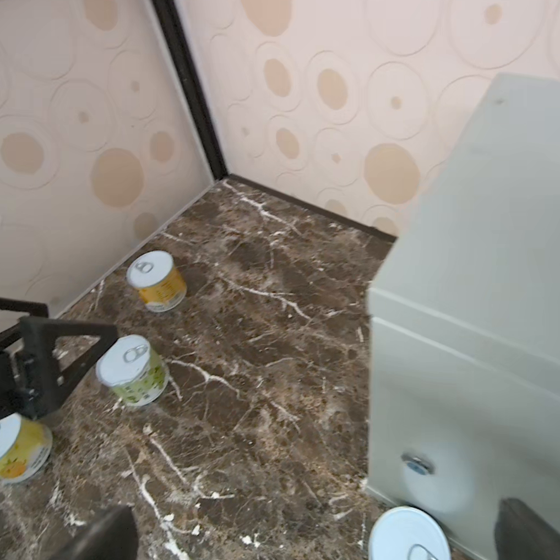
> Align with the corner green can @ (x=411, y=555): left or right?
Right, as far as I can tell.
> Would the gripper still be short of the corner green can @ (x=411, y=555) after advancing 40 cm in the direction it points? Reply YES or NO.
NO.
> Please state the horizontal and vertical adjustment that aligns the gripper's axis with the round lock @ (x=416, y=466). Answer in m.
Go 0.080 m right and 0.141 m down.
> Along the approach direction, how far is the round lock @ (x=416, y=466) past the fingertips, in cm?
Roughly 14.1 cm.
